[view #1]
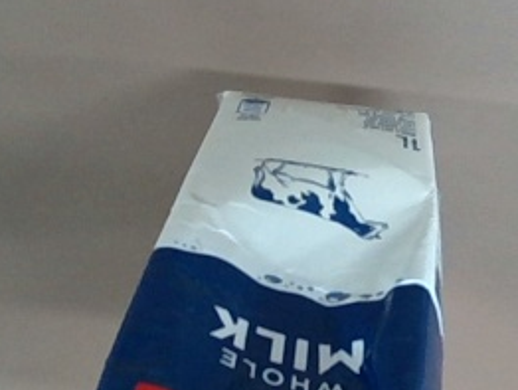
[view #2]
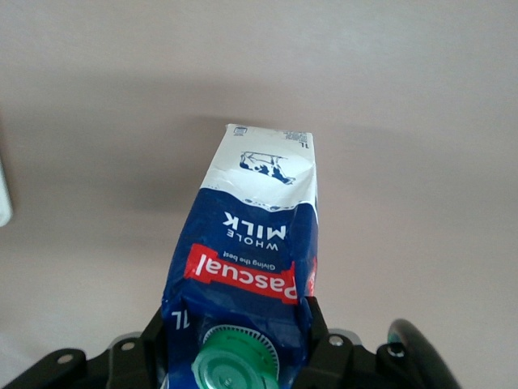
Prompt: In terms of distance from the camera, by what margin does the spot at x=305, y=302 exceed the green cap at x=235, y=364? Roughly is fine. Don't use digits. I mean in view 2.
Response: two centimetres

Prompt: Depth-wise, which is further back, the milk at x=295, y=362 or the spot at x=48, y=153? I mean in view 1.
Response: the spot at x=48, y=153

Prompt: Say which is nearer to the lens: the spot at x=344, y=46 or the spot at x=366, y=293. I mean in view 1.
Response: the spot at x=366, y=293

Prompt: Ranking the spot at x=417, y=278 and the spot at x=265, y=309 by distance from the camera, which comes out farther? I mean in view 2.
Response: the spot at x=417, y=278

